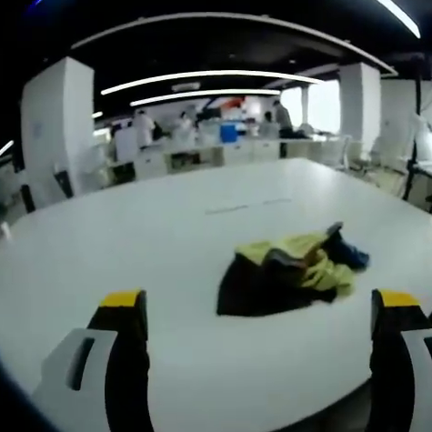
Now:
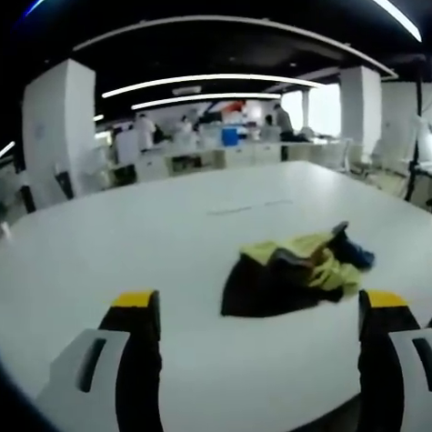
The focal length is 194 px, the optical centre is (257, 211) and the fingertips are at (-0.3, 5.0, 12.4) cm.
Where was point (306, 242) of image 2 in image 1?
[301, 242]
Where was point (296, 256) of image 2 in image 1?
[289, 257]
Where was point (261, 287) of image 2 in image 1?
[255, 287]
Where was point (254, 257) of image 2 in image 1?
[249, 257]
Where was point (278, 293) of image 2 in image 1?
[272, 293]
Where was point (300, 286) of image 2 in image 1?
[293, 286]
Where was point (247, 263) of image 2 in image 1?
[242, 263]
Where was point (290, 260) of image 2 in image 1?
[284, 261]
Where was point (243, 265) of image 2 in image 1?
[238, 264]
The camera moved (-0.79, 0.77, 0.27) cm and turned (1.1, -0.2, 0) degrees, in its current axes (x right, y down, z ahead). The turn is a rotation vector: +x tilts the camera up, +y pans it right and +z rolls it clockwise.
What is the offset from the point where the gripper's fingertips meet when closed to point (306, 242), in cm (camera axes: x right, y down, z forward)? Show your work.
Same point in image 1: (301, 242)
Lens distortion: small
Without the rotation = (301, 242) rotated by (-1.1, 0.2, 0) degrees = (302, 246)
Parallax in x = 302 - 306 = -4 px, too small to triangulate
Estimated depth ≈ 35.7 cm
Right of the camera ≈ 9.2 cm
Down from the camera ≈ 5.9 cm
From the fingertips = (right, down, depth) - fingertips = (9.2, 5.9, 35.7) - (-0.3, 5.0, 12.4) = (9.5, 0.9, 23.3) cm
If I closed now, would that point be between the fingertips? no
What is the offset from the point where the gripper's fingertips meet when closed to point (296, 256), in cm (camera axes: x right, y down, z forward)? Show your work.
Same point in image 1: (289, 257)
Lens distortion: small
Without the rotation = (289, 257) rotated by (-1.1, 0.2, 0) degrees = (290, 261)
Parallax in x = 290 - 296 = -6 px, too small to triangulate
Estimated depth ≈ 31.1 cm
Right of the camera ≈ 6.4 cm
Down from the camera ≈ 7.6 cm
From the fingertips = (right, down, depth) - fingertips = (6.4, 7.6, 31.1) - (-0.3, 5.0, 12.4) = (6.7, 2.6, 18.7) cm
If I closed now, would that point be between the fingertips? no
